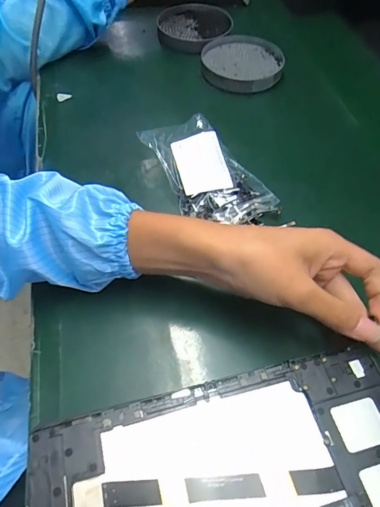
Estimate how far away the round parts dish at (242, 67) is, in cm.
53.4
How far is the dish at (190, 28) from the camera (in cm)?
57.6
